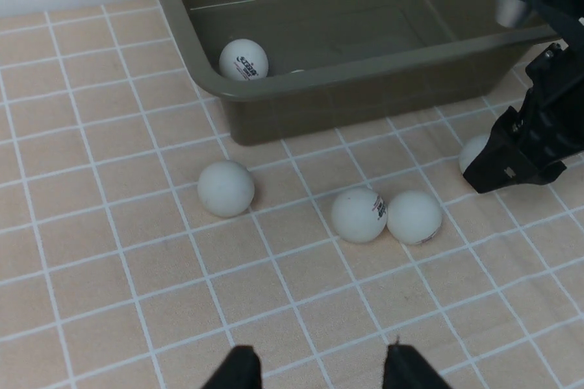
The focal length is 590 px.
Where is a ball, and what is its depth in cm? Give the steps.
Position in the image: (227, 182)
Opposite edges: (197, 188), (254, 188)
Apparent size = 254 − 197 = 57 px
Actual size ≈ 3.9 cm
Depth = focal length × actual size / apparent size = 590 × 3.9 / 57 = 40.4 cm
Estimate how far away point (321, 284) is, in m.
0.408
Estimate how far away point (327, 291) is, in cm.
40.6
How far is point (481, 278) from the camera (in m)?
0.428
